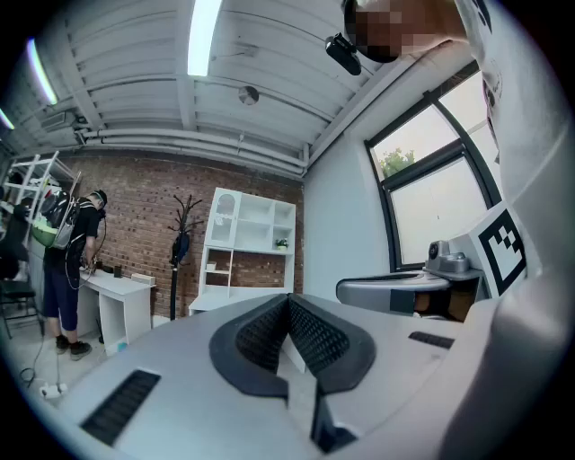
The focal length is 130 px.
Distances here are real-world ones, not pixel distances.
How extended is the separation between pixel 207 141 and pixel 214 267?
1.70 meters

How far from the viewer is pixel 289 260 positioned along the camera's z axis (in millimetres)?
1732

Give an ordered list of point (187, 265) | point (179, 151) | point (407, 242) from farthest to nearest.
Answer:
point (179, 151)
point (187, 265)
point (407, 242)

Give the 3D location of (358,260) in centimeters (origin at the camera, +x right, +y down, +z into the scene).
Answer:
(69.0, 33.0, 120.9)

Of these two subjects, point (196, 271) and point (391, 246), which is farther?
point (196, 271)

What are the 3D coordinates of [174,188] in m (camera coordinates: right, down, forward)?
(-1.548, -0.537, 1.532)

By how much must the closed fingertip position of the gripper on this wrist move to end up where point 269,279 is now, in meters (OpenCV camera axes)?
(-0.237, 0.671, 1.669)

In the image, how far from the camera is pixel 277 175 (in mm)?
2273

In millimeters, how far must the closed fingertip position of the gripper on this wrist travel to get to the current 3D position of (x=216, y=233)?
1455

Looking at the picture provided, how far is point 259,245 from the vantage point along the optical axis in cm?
176.6

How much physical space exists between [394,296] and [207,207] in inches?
78.53

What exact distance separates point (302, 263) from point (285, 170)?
1524 millimetres

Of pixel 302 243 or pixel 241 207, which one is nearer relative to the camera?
pixel 241 207

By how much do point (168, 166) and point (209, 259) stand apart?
4.992 ft

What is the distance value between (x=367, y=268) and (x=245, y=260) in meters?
1.42

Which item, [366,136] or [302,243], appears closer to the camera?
[366,136]

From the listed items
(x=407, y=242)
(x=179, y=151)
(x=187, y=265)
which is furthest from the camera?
(x=179, y=151)

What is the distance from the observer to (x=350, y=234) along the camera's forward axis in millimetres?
1345

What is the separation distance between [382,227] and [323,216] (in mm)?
783

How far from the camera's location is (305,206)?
2.26 meters

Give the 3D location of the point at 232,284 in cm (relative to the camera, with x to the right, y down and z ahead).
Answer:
(-68.5, 72.3, 156.9)

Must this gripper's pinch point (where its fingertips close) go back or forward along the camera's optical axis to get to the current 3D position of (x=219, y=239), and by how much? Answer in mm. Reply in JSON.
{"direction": "forward", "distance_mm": 1243}

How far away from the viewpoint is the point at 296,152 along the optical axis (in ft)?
7.36

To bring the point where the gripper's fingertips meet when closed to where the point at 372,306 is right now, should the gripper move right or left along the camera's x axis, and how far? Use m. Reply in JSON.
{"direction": "right", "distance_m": 0.074}

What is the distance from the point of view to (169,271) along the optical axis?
4.245 feet

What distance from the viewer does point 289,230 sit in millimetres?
1806

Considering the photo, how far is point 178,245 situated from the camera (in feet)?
3.73
